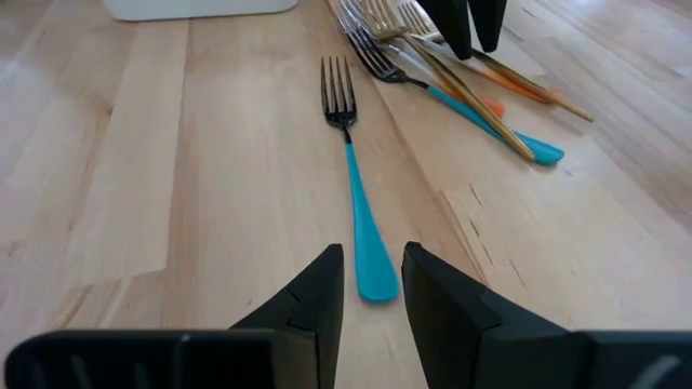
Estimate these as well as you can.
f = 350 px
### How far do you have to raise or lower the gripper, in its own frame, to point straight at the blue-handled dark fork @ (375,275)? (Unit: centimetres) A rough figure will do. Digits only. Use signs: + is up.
-3

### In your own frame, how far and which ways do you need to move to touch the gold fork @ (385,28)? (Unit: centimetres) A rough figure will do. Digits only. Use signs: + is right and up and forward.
[2, 8, 22]

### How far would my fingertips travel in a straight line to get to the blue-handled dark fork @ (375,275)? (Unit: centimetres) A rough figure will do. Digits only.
5

